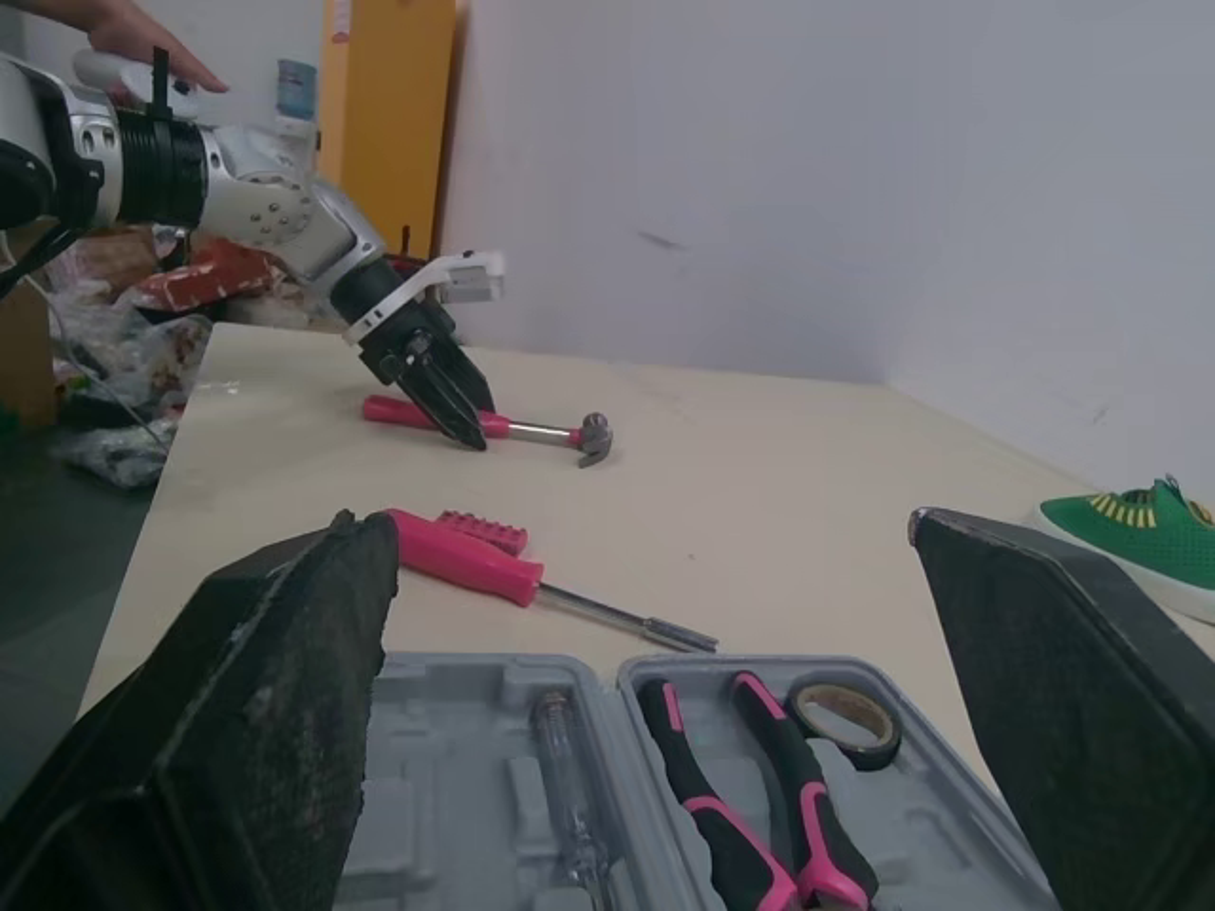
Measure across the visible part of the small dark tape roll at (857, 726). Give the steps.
Real size ≈ 4.2 cm
Endpoints: (801, 686), (895, 754)
Size in pixels = √((895 - 801)² + (754 - 686)²) = 116 px
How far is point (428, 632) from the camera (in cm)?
31.1
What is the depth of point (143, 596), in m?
0.298
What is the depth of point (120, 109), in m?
0.365
